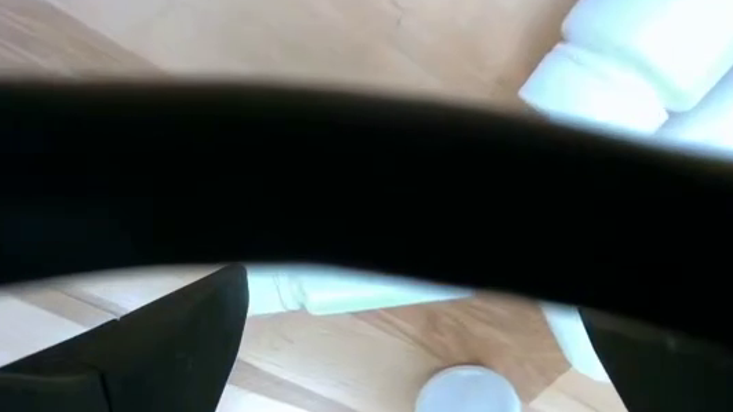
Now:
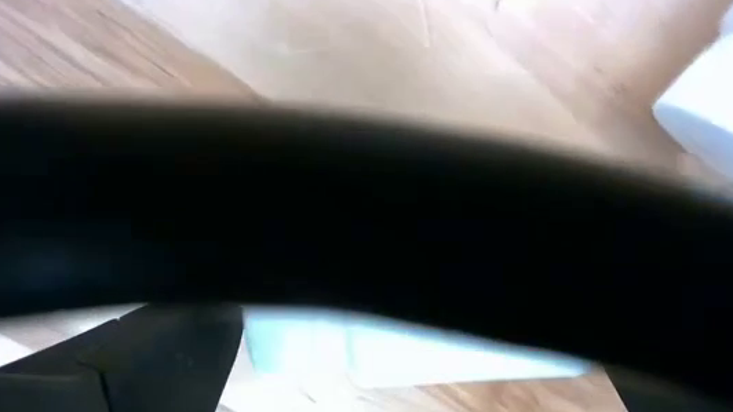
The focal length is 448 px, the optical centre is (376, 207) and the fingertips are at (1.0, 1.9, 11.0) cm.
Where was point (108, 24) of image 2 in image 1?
[100, 56]
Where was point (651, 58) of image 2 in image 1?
[518, 58]
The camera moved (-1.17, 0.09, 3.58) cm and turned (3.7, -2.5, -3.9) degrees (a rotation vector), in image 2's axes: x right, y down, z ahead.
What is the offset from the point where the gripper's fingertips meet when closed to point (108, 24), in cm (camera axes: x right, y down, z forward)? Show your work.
Same point in image 1: (100, 56)
Lens distortion: small
With the camera's turn undone = (100, 56) rotated by (-3.7, 2.5, 3.9) degrees = (141, 74)
Disparity in y = 74 - 24 = 50 px
Pixels from centre = 74 - 207 = -133 px
Depth = (focal length * move down - pixels from centre * move ahead) / disparity = (448 * 0.09 - (-133) * 3.58) / 50 = (40.32 - (-476.14)) / 50 = 516.46 / 50 = 10.3 cm
Right of the camera ≈ -6.3 cm
Down from the camera ≈ -4.3 cm
Offset = (right, down, depth) - fingertips = (-6.3, -4.3, 10.3) - (1.0, 1.9, 11.0) = (-7.3, -6.2, -0.7) cm
Between the fingers? no
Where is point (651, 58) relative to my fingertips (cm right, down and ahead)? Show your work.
Same point in image 1: (518, 58)
Lens distortion: small
With the camera's turn undone = (518, 58) rotated by (-3.7, 2.5, 3.9) degrees = (546, 98)
Disparity in x = 546 - 651 = -105 px
Pixels from centre = 546 - 376 = 170 px
Depth = (focal length * move right - pixels from centre * move ahead) / disparity = (448 * (-1.17) - 170 * 3.58) / (-105) = (-524.16 - 608.6) / (-105) = -1132.76 / (-105) = 10.8 cm
Right of the camera = (x - centre x) * depth / focal length = (651 - 376) * 10.8 / 448 = 6.6 cm
Down from the camera = (y - centre y) * depth / focal length = (58 - 207) * 10.8 / 448 = -3.6 cm
Offset = (right, down, depth) - fingertips = (6.6, -3.6, 10.8) - (1.0, 1.9, 11.0) = (5.6, -5.5, -0.2) cm
Between the fingers? no
